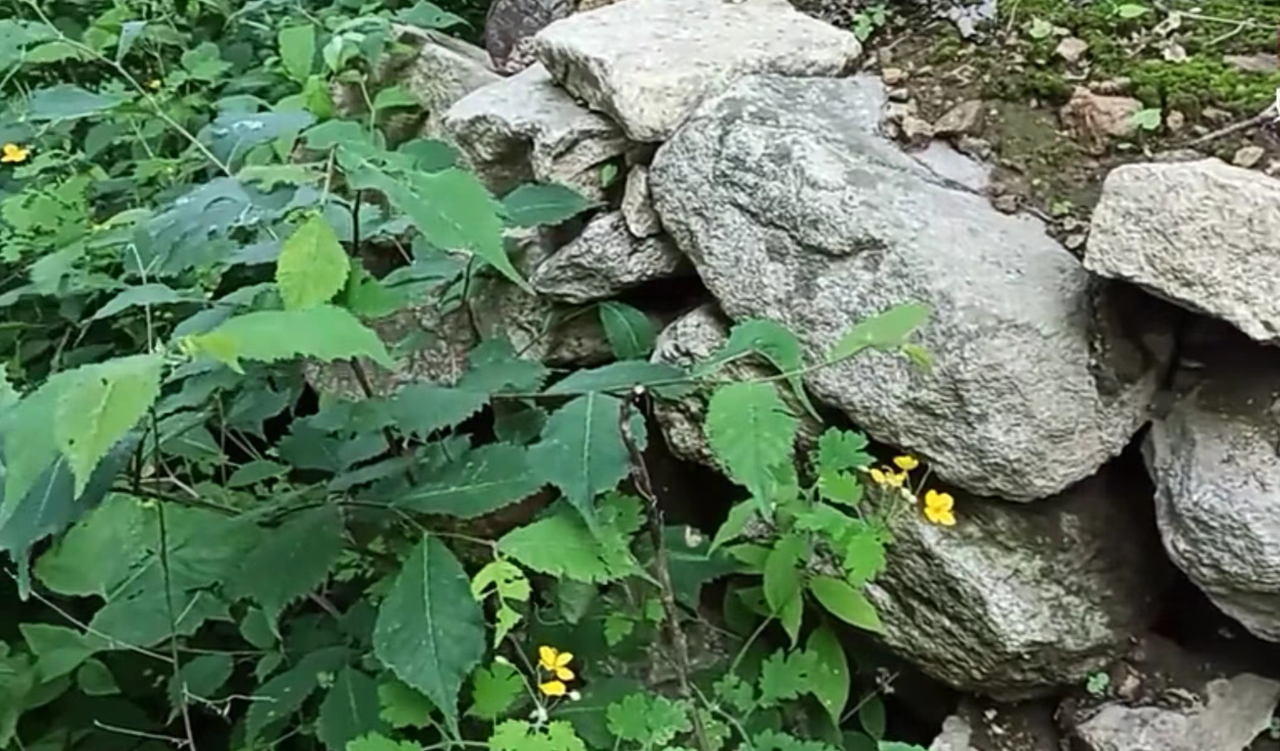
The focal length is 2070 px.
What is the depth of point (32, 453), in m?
1.081
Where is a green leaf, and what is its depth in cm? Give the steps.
Location: (300, 338)
Edges: (189, 338), (377, 336)
Size in pixels = √((377 - 189)² + (338 - 336)²) = 188 px
Actual size ≈ 10.0 cm
Distance from the camera = focal length · actual size / size in pixels = 2070 · 10.0 / 188 = 110.1 cm
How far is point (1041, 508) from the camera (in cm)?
154.2
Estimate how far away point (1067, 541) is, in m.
1.538
